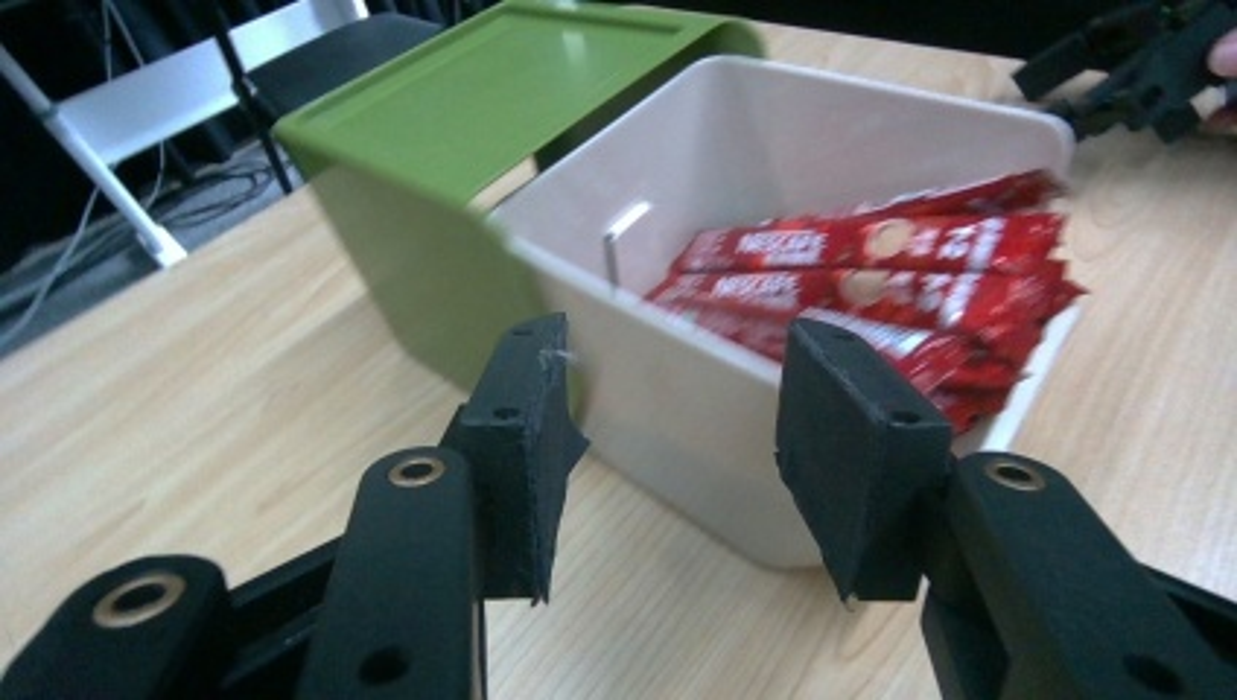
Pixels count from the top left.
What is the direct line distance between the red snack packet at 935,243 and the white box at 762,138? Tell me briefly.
Close to 8.9 cm.
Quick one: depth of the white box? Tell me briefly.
Around 26.0 cm.
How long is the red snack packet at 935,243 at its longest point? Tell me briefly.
Probably 13.6 cm.
